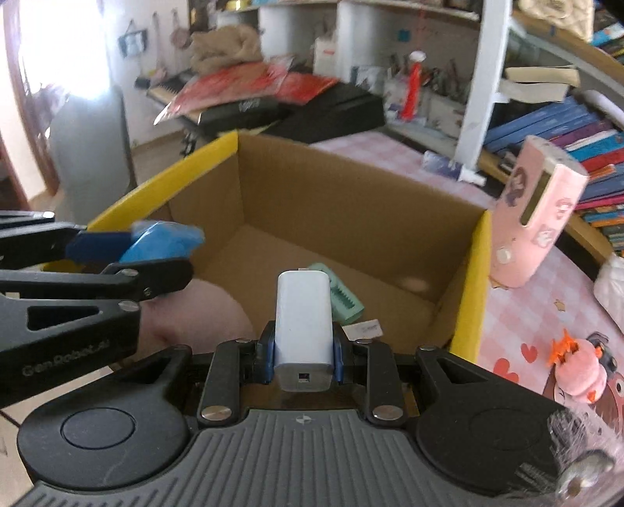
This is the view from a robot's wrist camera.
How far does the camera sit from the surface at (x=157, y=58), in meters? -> 1.701 m.
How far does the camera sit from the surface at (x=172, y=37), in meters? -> 1.660 m.
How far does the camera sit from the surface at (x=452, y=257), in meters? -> 0.222 m.
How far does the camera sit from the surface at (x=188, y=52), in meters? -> 1.827 m.
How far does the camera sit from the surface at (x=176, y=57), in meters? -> 1.796 m.
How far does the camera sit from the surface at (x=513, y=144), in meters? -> 0.398 m.
